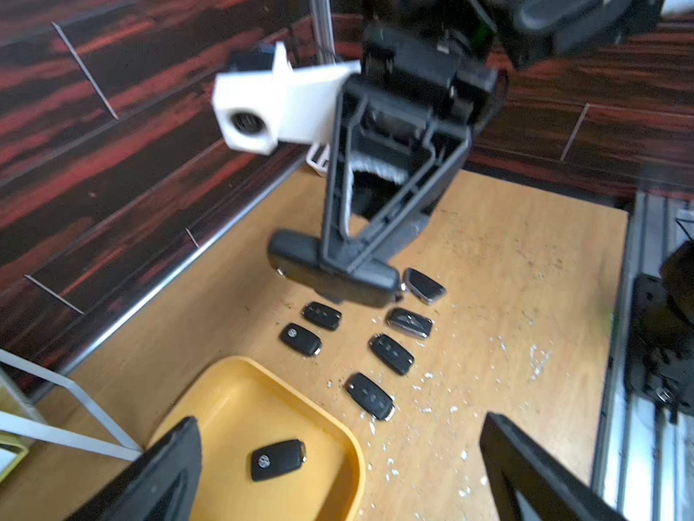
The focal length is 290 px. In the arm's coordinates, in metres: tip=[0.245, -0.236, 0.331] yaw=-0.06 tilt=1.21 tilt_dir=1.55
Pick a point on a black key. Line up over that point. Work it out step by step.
Black key: at (389, 351)
Spot straight below the gripper: (374, 515)
Error right in the picture ≈ 0.041 m
Error up in the picture ≈ 0.174 m
Picture right, in the arm's axes = (cos(yaw), sin(yaw)) = (cos(-0.06), sin(-0.06)) = (0.998, -0.060)
Picture up, in the arm's axes = (-sin(yaw), cos(yaw)) = (0.060, 0.998)
Move = error right · picture right + error up · picture up = 0.041 · (0.998, -0.060) + 0.174 · (0.060, 0.998) = (0.051, 0.171) m
Goal = tip + move = (0.245, -0.236) + (0.051, 0.171) = (0.296, -0.065) m
Length of the move = √(0.051² + 0.171²) = 0.178 m
Lined up already (within 0.02 m)? 0.178 ≥ 0.02, so no
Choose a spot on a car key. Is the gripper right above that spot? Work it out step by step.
Car key: at (366, 393)
Spot straight below the gripper: (374, 515)
Error right in the picture ≈ 0.003 m
Error up in the picture ≈ 0.120 m
Picture right, in the arm's axes = (cos(yaw), sin(yaw)) = (cos(-0.06), sin(-0.06)) = (0.998, -0.060)
Picture up, in the arm's axes = (-sin(yaw), cos(yaw)) = (0.060, 0.998)
Move = error right · picture right + error up · picture up = 0.003 · (0.998, -0.060) + 0.120 · (0.060, 0.998) = (0.010, 0.120) m
Goal = tip + move = (0.245, -0.236) + (0.010, 0.120) = (0.255, -0.116) m
Length of the move = √(0.010² + 0.120²) = 0.120 m
Lined up (within 0.02 m)? 0.120 ≥ 0.02, so no
